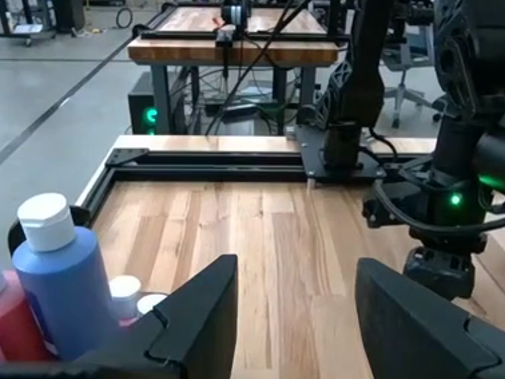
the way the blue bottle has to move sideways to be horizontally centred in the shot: right.
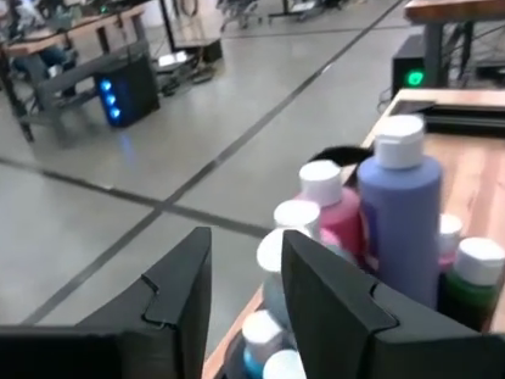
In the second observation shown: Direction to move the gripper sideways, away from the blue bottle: left.
